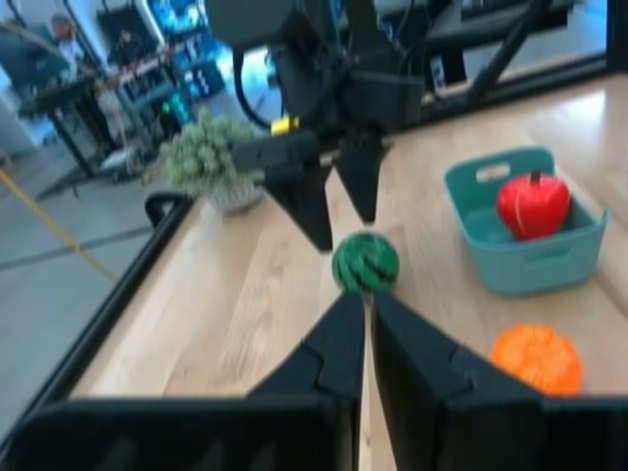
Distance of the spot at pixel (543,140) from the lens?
1.8 feet

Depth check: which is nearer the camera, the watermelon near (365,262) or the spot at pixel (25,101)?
the watermelon near (365,262)

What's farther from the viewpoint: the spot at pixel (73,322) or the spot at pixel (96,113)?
the spot at pixel (96,113)

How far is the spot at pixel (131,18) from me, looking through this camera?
15.2 feet

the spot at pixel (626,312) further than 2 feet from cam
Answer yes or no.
no

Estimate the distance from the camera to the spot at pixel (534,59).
2.6 feet

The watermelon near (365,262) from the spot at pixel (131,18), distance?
17.3 feet

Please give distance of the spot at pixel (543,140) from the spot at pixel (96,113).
15.4 feet

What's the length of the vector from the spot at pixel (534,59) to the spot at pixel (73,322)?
8.1 feet

